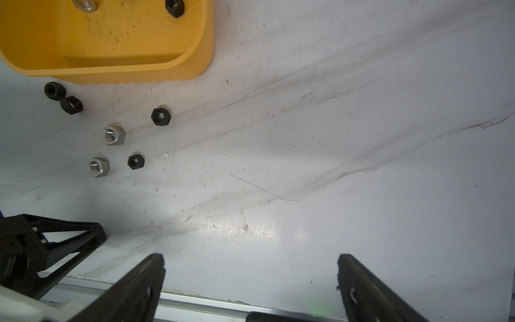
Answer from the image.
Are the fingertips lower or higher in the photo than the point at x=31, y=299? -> higher
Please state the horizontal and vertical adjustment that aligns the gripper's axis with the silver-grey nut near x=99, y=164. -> left 212 mm / down 28 mm
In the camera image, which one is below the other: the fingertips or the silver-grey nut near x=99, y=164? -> the fingertips
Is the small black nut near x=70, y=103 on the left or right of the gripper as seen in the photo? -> left
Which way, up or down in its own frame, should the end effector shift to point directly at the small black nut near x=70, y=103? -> up
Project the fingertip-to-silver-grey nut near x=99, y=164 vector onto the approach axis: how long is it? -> roughly 157 mm
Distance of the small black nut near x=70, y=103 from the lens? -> roughly 250 mm
